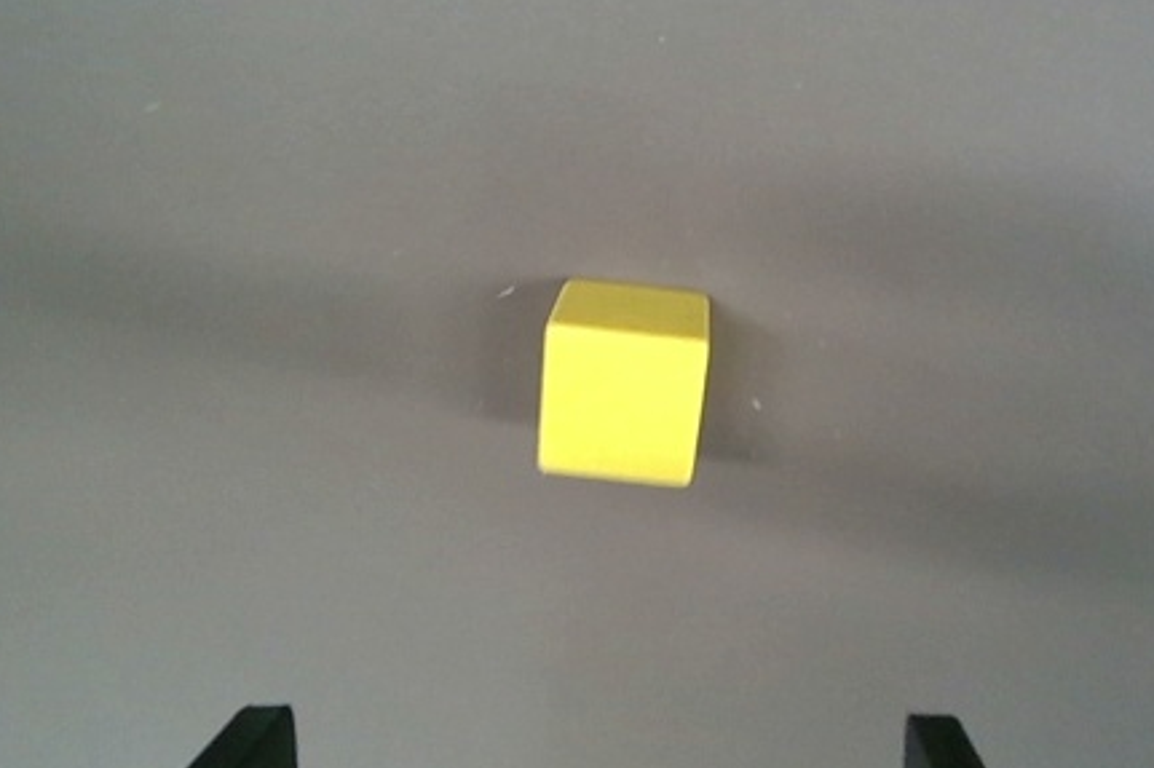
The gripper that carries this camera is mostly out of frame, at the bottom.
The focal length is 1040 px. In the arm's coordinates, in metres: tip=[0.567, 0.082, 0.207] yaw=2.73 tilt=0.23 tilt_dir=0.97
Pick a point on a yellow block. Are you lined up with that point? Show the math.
Yellow block: pixel (627, 346)
Going straight down, the gripper lands at: (660, 380)
Offset right in the image ≈ -0.010 m
Offset up in the image ≈ 0.011 m
Image right, in the arm's axes = (cos(yaw), sin(yaw)) = (cos(2.73), sin(2.73)) = (-0.916, 0.400)
Image up, in the arm's axes = (-sin(yaw), cos(yaw)) = (-0.400, -0.916)
Move = offset right × image right + offset up × image up = -0.010 × (-0.916, 0.400) + 0.011 × (-0.400, -0.916) = (0.005, -0.014) m
Goal = tip + move = (0.567, 0.082) + (0.005, -0.014) = (0.572, 0.068) m
Length of the move = √(0.005² + (-0.014)²) = 0.015 m
Lined up (within 0.02 m)? 0.015 < 0.02, so yes
